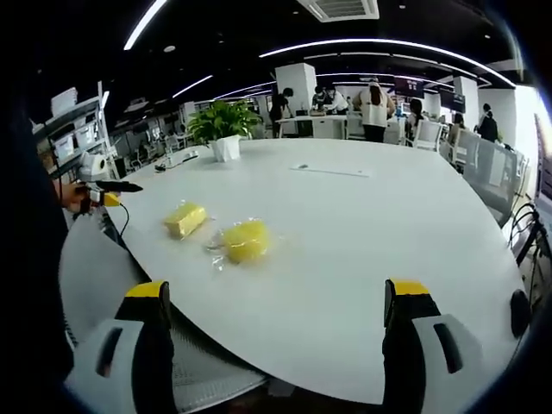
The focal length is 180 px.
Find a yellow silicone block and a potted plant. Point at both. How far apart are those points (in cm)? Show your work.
Yellow silicone block: at (246, 241), depth ≈ 29.8 cm
Potted plant: at (213, 129), depth ≈ 80.3 cm
Gap in the image plane ≈ 49.9 cm
Depth gap = 80.3 - 29.8 = 50.5 cm
Straight-line distance = √(gap in the image plane² + depth gap²) = √(49.9² + 50.5²) = 71.0 cm
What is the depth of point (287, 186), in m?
0.55
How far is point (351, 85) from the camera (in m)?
4.72
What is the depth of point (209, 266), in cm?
28.8
